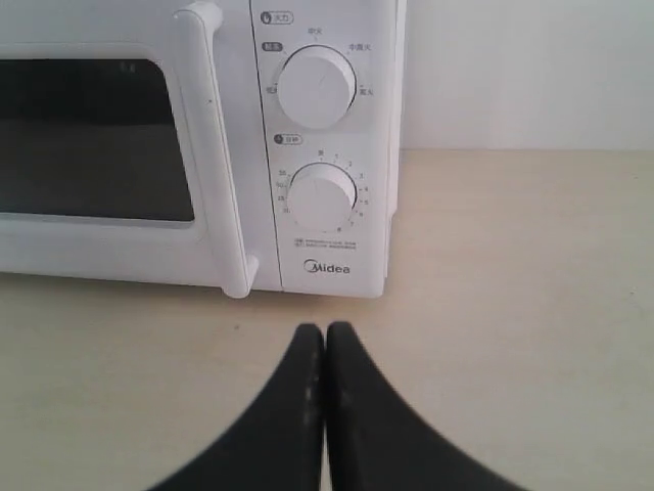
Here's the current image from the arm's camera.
Comparing how far the dial panel at <322, 143> and pixel <504, 314> are from the camera, the farther is pixel <504, 314>.
The range from the camera to pixel <572, 456> is 292 mm.
Seen from the camera, pixel <272, 326> lies at a depth of 397 mm.
Pixel <263, 102> and pixel <376, 454> differ in depth, and the closer of them is pixel <376, 454>.
The estimated depth of pixel <164, 115> from the camera is 340 mm.
The estimated depth of pixel <384, 119> from the camera is 314 mm.
Measured in 3D, the distance from pixel <164, 115> to the dial panel at <322, 143> is 110 mm.
